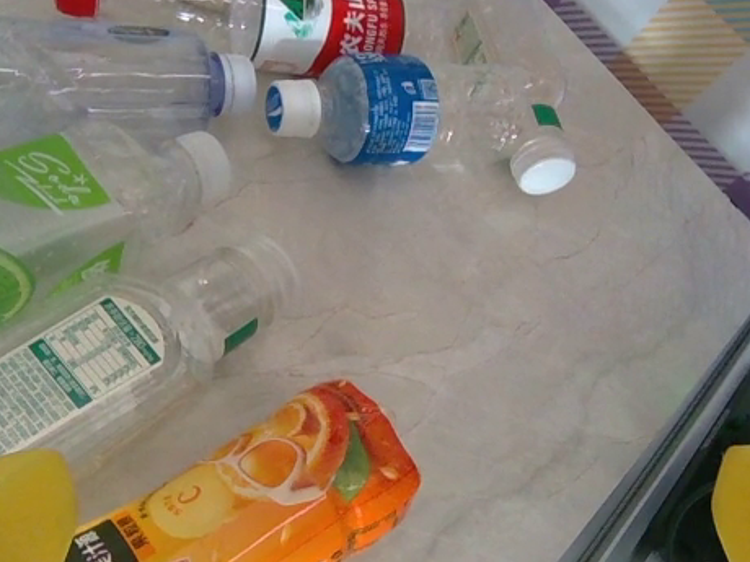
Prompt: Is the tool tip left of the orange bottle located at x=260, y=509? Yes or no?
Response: No.

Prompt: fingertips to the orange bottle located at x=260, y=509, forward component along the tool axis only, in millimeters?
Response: About 78mm.

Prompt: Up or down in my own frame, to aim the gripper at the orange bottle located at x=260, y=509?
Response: Down.

